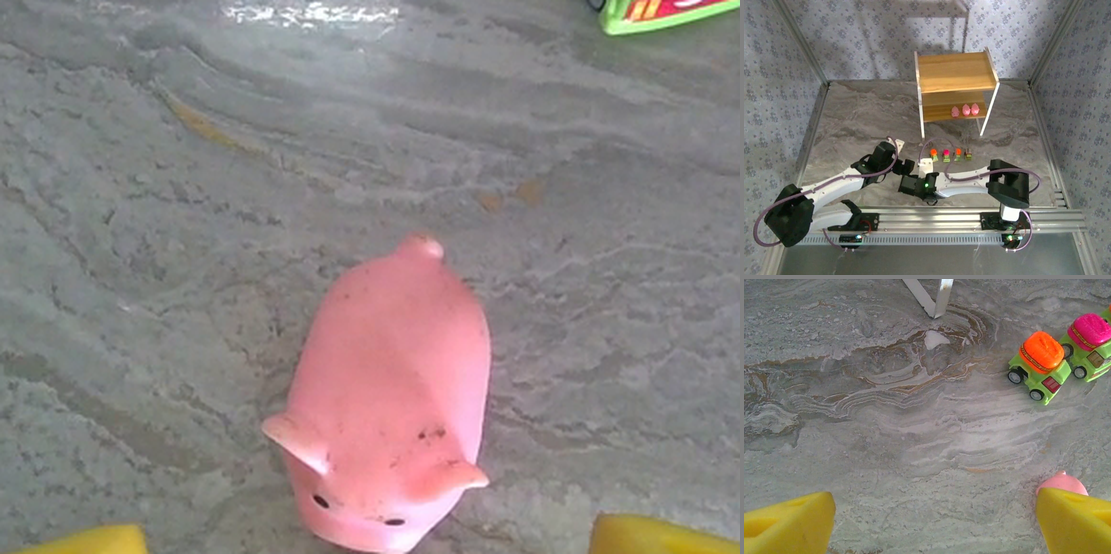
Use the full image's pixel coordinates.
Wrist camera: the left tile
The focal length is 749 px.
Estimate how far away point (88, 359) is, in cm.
14.0
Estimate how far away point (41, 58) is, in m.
0.152
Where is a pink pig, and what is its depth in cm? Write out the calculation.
Location: (388, 403)
Edges: (327, 292), (446, 515)
Apparent span = √((446 - 327)² + (515 - 292)²) = 253 px
Physical span ≈ 3.8 cm
Distance from the camera = focal length × physical span / apparent span = 749 × 3.8 / 253 = 11.2 cm
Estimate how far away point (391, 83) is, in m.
0.145
